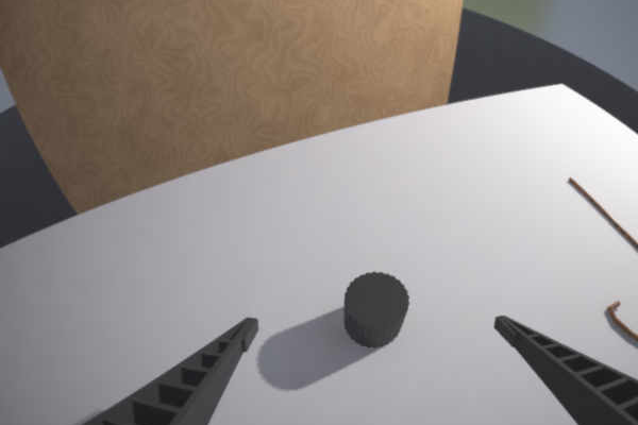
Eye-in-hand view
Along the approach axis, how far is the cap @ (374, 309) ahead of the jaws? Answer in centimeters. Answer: Around 3.0 cm
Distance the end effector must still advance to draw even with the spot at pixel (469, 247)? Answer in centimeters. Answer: Around 9.7 cm
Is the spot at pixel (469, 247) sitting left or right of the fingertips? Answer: Right
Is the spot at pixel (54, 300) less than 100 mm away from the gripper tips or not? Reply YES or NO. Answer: NO
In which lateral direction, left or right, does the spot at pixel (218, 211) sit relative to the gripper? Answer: Left
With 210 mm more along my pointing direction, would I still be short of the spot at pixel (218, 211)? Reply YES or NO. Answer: NO
